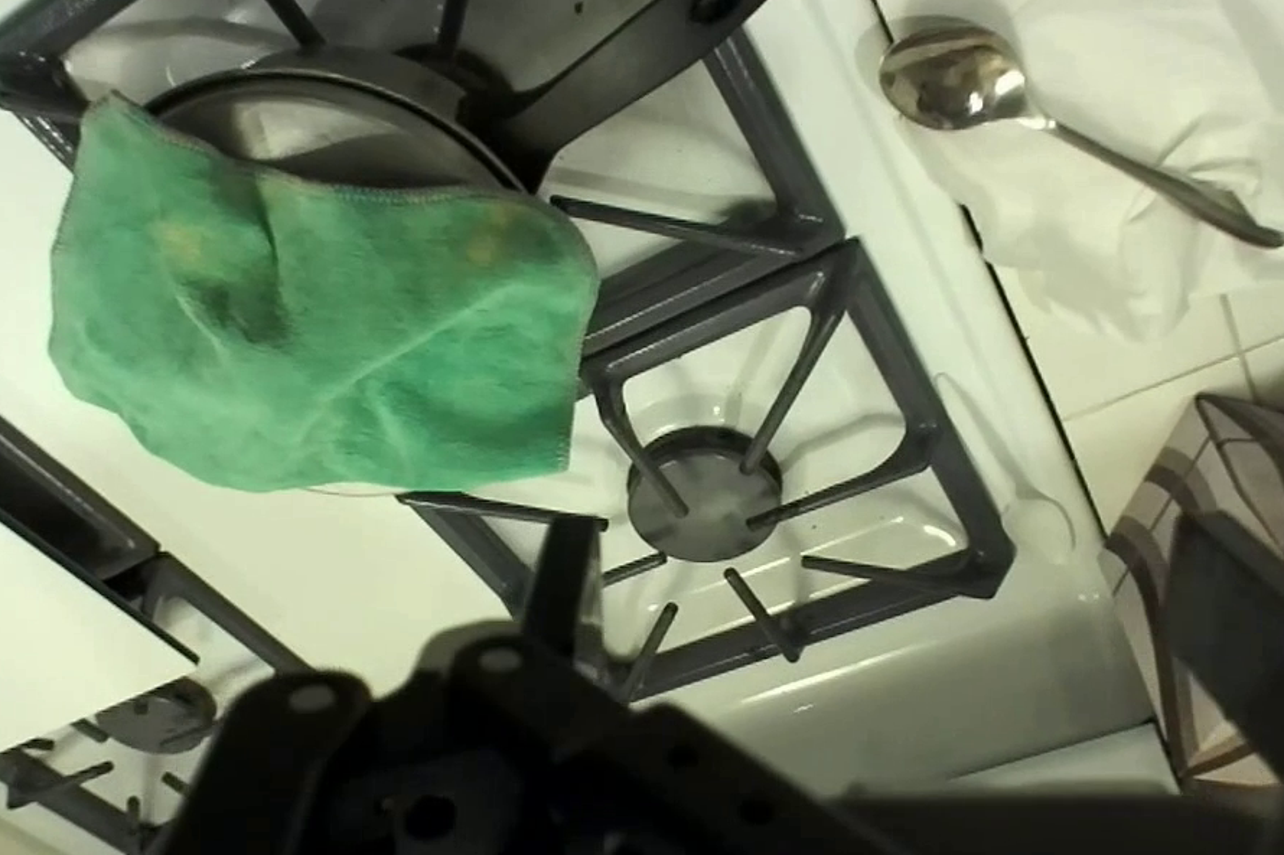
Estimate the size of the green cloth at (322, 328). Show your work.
Actual size: about 17.7 cm
Edges: (51, 264), (576, 388)
Size in the image = sqrt((576 - 51)^2 + (388 - 264)^2) = 539 px
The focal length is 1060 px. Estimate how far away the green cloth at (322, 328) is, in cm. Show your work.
Distance = focal length * actual size / size in the image = 1060 * 17.7 / 539 = 34.8 cm
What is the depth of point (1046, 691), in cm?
61.8
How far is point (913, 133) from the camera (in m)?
0.411
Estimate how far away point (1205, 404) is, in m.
0.489
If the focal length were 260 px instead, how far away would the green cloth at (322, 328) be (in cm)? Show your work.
Distance = focal length * actual size / size in the image = 260 * 17.7 / 539 = 8.5 cm
